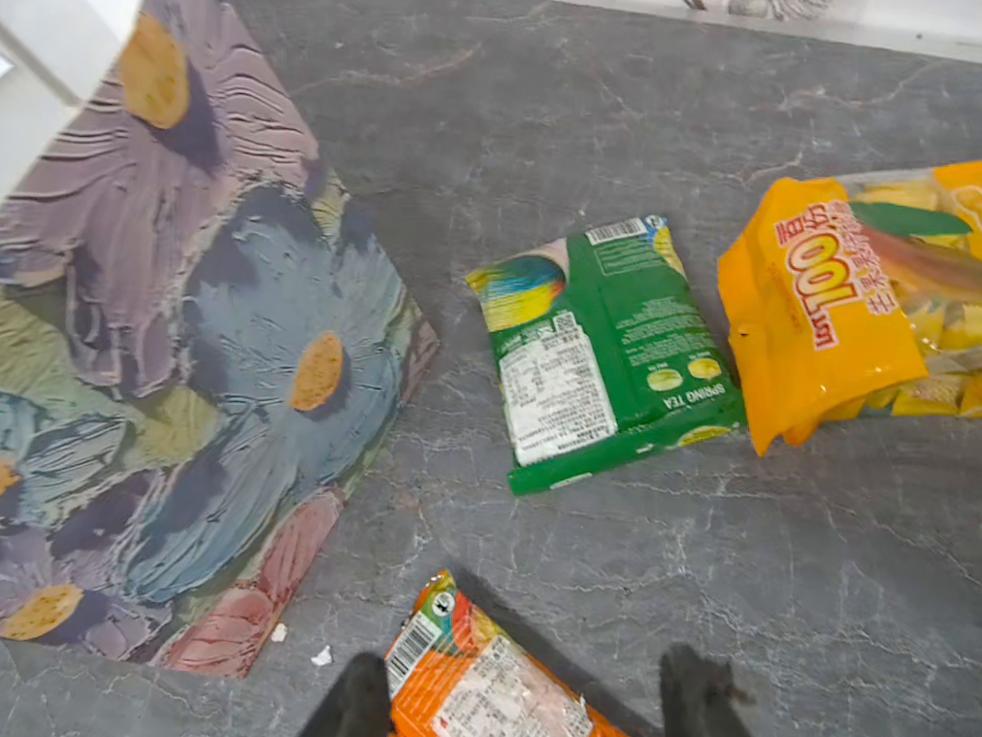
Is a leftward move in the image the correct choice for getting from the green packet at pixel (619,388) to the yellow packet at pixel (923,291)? no
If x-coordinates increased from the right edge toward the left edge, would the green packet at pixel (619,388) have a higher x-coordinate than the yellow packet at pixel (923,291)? yes
